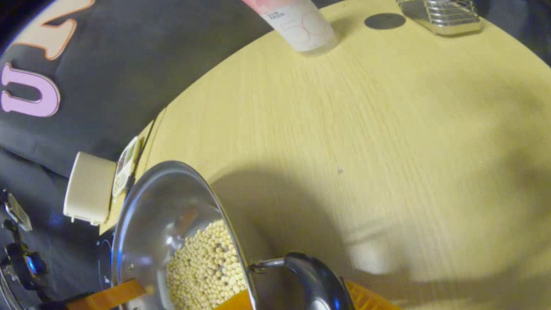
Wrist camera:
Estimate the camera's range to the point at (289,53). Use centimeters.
32

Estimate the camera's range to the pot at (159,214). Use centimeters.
24

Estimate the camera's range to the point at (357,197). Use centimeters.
17

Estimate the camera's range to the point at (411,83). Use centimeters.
18

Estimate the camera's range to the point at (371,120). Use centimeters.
19

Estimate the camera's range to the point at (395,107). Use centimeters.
18

